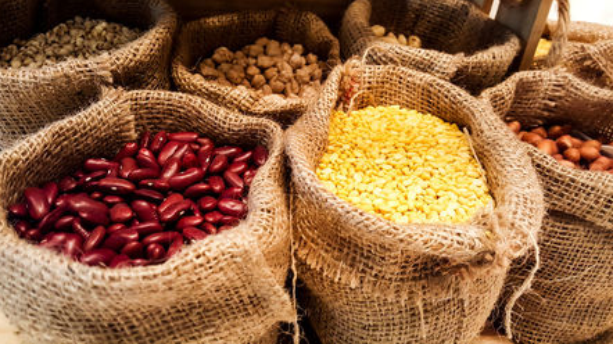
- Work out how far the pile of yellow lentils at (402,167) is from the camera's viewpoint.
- about 403 millimetres
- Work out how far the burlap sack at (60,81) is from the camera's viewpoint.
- about 395 millimetres
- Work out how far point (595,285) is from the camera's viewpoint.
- about 407 millimetres
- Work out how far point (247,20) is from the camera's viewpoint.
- about 510 millimetres
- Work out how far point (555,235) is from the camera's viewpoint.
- about 400 millimetres
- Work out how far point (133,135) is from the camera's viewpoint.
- about 419 millimetres
